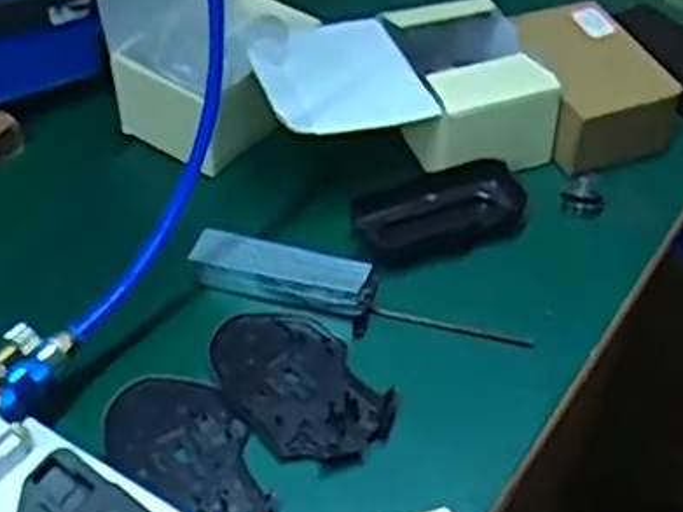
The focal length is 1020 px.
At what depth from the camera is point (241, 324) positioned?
23.58 inches

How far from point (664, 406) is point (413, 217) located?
444 mm

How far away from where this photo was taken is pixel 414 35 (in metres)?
0.721

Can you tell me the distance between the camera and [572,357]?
598mm

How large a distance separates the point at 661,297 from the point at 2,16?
597 mm

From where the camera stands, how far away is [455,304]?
2.006 ft

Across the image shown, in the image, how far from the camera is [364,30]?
2.316 ft

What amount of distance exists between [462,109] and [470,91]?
0.055 feet

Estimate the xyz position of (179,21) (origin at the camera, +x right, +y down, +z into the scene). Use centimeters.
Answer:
(-10.6, -15.3, 66.6)

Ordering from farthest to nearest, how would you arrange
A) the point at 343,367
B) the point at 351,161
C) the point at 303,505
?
1. the point at 351,161
2. the point at 343,367
3. the point at 303,505

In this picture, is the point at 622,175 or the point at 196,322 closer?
the point at 196,322

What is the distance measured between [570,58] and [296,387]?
35.0 cm

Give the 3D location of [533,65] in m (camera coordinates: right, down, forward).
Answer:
(0.127, -0.126, 0.668)

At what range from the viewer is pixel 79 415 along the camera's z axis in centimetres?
63.0

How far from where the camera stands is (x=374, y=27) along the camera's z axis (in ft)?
2.321

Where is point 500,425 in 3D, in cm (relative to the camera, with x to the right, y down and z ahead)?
(8.8, 9.3, 56.4)

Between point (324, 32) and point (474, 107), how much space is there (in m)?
0.122

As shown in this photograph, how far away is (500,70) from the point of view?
668 mm

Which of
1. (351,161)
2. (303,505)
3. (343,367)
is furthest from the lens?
(351,161)

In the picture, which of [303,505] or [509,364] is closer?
[303,505]

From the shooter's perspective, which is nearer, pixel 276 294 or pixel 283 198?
pixel 276 294

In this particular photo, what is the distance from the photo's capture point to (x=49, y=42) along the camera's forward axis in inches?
27.89

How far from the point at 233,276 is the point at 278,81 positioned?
0.419 ft
